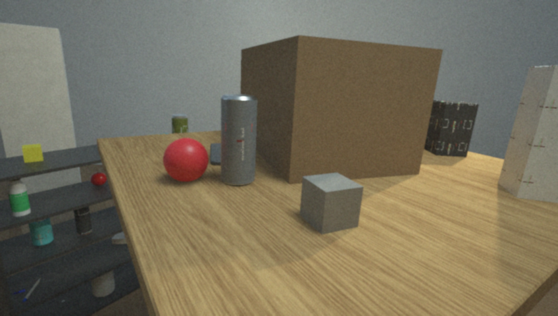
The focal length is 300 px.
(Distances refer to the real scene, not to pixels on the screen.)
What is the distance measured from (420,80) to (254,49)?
33.6cm

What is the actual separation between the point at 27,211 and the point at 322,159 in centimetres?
110.3

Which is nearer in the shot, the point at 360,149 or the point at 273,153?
the point at 360,149

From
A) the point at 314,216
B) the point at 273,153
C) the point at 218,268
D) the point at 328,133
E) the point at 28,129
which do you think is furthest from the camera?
the point at 28,129

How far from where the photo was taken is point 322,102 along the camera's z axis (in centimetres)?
44.9

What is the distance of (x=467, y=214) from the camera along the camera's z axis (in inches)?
15.65

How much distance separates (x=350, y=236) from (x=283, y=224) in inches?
2.97

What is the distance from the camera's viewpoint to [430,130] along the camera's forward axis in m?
0.733

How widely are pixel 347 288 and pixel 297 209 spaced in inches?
5.82

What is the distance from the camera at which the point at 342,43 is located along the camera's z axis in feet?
1.420

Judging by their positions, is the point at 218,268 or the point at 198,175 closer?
the point at 218,268

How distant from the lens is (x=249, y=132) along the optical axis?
1.408 ft

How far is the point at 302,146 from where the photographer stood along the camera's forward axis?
459 millimetres

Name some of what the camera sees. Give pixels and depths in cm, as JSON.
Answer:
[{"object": "can", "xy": [238, 139], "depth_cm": 42.5}, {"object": "box", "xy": [451, 128], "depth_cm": 68.1}, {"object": "block", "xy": [330, 202], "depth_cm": 32.0}, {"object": "ball", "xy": [185, 159], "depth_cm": 42.3}]

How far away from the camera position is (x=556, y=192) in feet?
1.469

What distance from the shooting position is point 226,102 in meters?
0.415

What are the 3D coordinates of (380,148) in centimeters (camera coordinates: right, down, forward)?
(17.4, -1.6, 50.9)

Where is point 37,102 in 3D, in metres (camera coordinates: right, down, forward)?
(-1.163, -0.267, 1.428)
